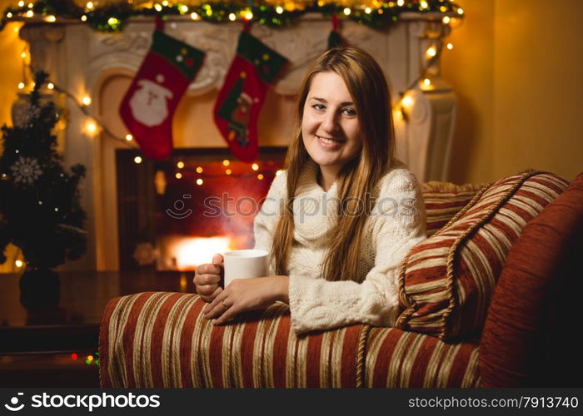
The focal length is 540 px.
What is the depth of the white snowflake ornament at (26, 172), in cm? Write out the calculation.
Opposite edges: (10, 170), (42, 170)
Actual span: about 11.4 cm
Apparent span = 42 - 10 = 32 px
Distance from the camera = focal length * actual span / apparent span = 540 * 11.4 / 32 = 192.4 cm
